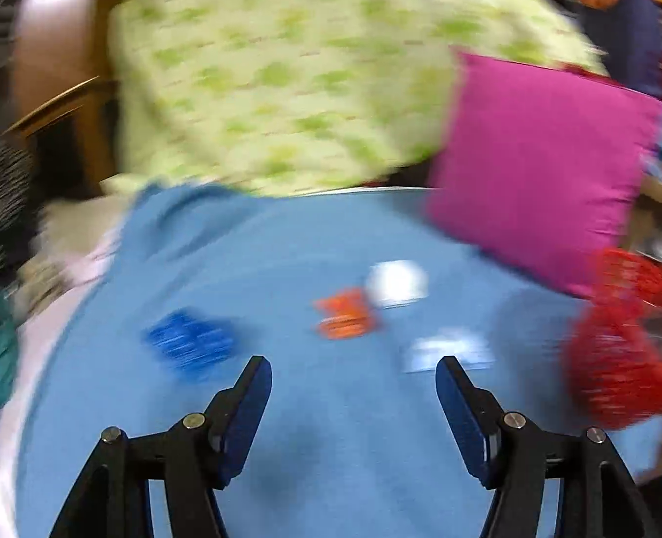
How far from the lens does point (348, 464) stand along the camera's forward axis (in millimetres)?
224

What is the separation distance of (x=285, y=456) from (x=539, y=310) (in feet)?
1.315

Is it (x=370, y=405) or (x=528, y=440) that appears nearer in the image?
(x=528, y=440)

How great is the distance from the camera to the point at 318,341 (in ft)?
1.140

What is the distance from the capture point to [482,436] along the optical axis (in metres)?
0.063

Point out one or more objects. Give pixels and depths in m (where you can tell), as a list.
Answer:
- orange wrapper (345, 314): 0.348 m
- blue bedspread (302, 461): 0.228 m
- magenta pillow (539, 166): 0.345 m
- green-patterned quilt (293, 73): 0.817 m
- pale blue-white scrap (447, 350)
- dark blue wrapper (189, 341): 0.296 m

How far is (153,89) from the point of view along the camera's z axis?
0.682 meters

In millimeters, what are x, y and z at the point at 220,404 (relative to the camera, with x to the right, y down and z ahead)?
(-34, 40, 80)

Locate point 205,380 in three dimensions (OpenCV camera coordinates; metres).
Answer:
(-0.143, 0.123, 0.302)

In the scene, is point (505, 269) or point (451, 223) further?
point (451, 223)

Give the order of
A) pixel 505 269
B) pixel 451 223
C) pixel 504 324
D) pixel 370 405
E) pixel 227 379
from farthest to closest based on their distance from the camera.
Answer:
pixel 451 223
pixel 505 269
pixel 504 324
pixel 227 379
pixel 370 405

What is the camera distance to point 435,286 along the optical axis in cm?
42.0

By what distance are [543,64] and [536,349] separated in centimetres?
56.9

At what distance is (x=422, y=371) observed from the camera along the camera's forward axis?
11.91 inches

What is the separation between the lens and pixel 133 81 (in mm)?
694

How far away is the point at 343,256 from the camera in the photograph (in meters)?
0.499

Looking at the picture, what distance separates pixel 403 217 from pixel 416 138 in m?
0.323

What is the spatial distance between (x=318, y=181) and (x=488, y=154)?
523 millimetres
